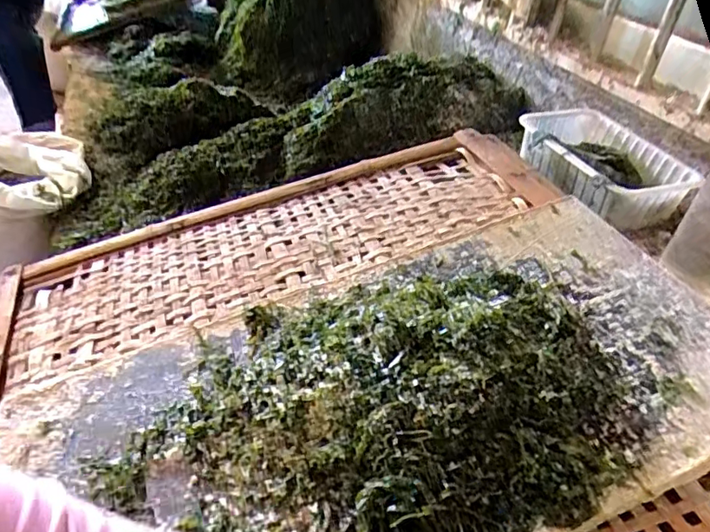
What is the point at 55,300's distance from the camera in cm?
74.5

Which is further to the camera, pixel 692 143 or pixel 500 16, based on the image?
pixel 500 16

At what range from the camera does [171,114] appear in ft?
4.52

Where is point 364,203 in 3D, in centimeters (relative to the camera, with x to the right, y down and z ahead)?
(1.4, -9.5, 79.9)

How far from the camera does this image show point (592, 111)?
3.169 ft

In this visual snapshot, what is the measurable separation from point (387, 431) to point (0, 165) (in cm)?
117.7

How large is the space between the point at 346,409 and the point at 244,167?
69.2cm

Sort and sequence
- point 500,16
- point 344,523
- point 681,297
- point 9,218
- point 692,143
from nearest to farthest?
point 344,523
point 681,297
point 692,143
point 9,218
point 500,16

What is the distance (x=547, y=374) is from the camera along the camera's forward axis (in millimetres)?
480

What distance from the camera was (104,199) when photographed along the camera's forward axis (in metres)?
1.08

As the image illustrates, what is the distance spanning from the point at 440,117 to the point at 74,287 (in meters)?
0.76

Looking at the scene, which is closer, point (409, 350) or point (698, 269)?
point (409, 350)

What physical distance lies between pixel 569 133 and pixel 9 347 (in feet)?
3.10

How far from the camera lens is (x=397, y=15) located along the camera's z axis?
158.8 cm

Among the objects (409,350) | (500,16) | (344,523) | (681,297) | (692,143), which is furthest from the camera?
(500,16)

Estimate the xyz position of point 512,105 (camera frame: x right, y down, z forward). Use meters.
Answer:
(0.341, -0.348, 1.148)

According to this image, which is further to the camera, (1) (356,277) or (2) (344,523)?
(1) (356,277)

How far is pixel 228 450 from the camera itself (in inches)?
19.07

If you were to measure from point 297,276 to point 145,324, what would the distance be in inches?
8.02

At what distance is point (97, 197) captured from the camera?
108.5 centimetres

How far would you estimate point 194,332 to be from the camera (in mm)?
609

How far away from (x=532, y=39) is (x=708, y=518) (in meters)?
0.91

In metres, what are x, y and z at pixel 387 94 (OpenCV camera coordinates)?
(0.063, -0.336, 1.033)
